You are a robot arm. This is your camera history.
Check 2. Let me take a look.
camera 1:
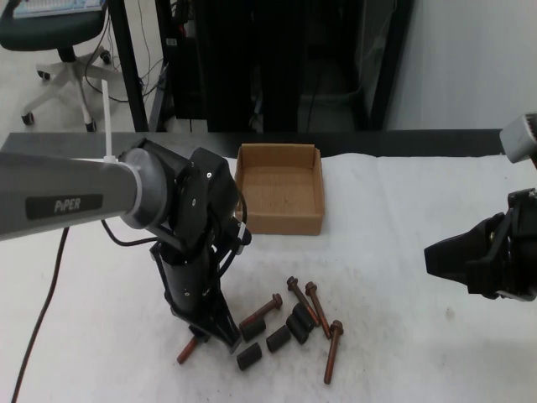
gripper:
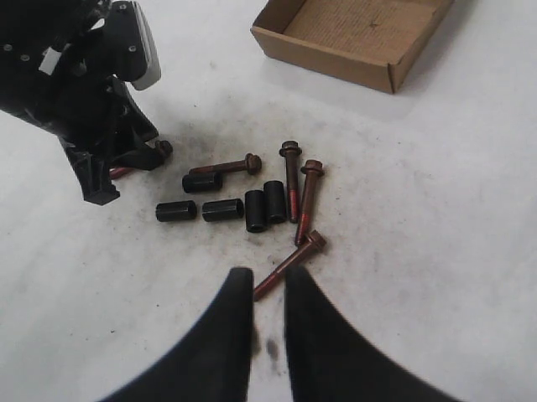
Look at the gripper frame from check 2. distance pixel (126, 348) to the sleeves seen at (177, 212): 120 millimeters
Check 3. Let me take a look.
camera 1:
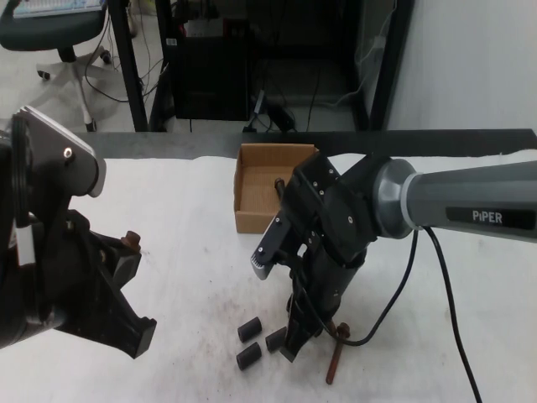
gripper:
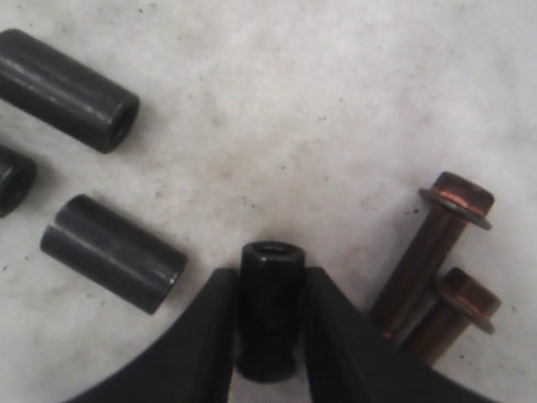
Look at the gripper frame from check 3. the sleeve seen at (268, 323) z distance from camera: 105 millimeters
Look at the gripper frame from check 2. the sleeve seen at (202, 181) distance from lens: 376 millimeters
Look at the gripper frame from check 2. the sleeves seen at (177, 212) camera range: 370 millimeters
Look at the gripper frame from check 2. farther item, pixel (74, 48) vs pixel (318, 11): pixel (318, 11)
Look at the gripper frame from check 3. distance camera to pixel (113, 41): 112 millimeters
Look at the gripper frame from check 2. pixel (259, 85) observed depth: 423 millimeters
